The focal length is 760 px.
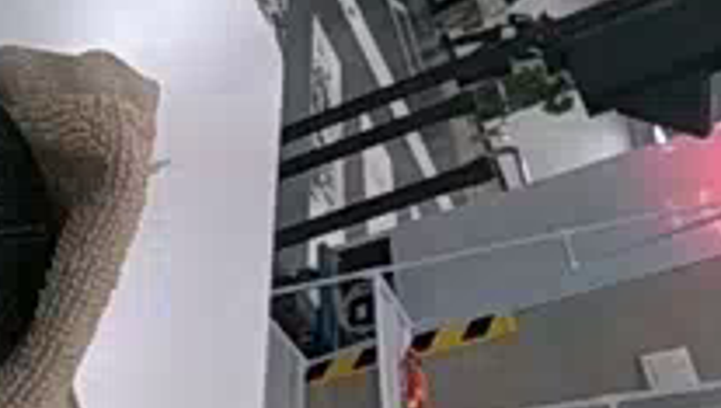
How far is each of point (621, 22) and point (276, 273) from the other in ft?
4.609

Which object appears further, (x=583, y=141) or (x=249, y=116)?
(x=583, y=141)

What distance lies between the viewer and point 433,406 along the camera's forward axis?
228.0 centimetres

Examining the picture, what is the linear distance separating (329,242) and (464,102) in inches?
41.54

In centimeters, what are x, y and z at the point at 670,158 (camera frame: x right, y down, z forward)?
(103.9, -15.0, 263.2)

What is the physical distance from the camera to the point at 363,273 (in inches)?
87.60

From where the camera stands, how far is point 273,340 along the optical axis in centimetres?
238.2

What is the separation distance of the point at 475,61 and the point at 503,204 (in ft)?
2.661

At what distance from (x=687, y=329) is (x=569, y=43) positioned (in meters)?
0.850

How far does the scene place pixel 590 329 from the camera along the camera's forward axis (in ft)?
7.392

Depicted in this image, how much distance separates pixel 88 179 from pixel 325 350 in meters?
2.467

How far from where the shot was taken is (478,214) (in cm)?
279.5

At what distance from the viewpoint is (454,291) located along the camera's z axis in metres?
2.548

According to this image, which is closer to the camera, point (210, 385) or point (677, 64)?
point (210, 385)

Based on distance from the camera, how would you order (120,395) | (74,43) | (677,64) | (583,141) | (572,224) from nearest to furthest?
(120,395) < (74,43) < (677,64) < (572,224) < (583,141)

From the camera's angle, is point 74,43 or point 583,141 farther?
point 583,141

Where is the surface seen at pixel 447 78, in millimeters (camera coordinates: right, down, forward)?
(238, -350, 2155)

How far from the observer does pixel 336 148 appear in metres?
2.465

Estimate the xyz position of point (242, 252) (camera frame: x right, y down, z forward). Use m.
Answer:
(-0.091, 0.037, 0.572)

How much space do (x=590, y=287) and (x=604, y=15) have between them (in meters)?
0.827

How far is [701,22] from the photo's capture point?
6.373 feet

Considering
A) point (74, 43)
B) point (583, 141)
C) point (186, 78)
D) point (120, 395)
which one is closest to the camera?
point (120, 395)

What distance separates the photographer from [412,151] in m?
6.534
